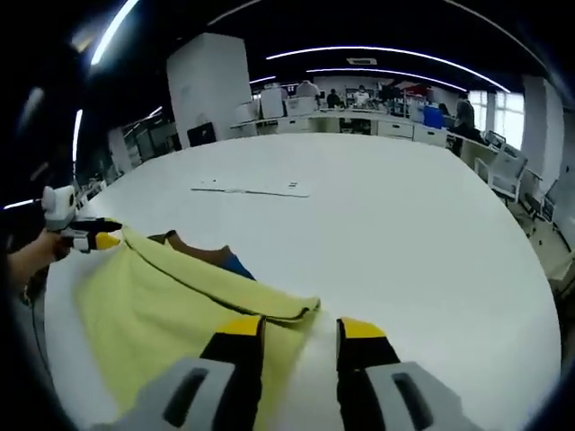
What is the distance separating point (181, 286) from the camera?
0.17m

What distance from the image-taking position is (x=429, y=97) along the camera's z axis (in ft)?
10.95

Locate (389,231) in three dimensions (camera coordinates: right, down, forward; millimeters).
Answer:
(115, 2, 215)

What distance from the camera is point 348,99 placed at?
15.003ft

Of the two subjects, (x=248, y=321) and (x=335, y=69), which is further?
(x=335, y=69)

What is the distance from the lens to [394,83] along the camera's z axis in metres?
3.85

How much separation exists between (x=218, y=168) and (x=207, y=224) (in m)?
0.32

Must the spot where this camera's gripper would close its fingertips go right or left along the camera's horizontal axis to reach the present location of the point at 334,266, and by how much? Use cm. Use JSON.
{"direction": "right", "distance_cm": 2.7}

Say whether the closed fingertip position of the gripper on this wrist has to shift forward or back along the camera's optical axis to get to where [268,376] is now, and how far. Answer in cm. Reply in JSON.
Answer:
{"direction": "back", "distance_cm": 2.8}

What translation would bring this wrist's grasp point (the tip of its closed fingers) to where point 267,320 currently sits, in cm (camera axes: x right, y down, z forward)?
(-3.3, 1.3, 0.4)

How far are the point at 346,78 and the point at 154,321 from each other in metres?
6.59

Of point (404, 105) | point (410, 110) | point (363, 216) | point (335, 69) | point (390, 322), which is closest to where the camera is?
point (390, 322)

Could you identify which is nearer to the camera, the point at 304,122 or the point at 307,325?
the point at 307,325

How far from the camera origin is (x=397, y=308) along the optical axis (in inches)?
5.33

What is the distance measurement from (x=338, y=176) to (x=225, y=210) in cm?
22.4

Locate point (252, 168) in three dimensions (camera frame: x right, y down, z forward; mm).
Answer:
(-111, -156, 457)

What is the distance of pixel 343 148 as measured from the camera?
54.3 cm

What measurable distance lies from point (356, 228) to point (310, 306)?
126 millimetres

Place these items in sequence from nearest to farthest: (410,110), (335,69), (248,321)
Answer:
(248,321) → (410,110) → (335,69)

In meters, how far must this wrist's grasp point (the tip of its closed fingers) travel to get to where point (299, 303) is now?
0.01

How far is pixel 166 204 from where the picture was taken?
1.185ft

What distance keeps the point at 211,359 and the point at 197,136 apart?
289.7 cm

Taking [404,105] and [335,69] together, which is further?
[335,69]

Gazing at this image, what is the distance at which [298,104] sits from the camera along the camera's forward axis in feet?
6.08

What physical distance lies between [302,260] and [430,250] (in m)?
0.15

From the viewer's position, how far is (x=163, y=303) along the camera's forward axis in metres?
0.15

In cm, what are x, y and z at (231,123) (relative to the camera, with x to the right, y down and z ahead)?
(-99.9, -163.2, 245.5)
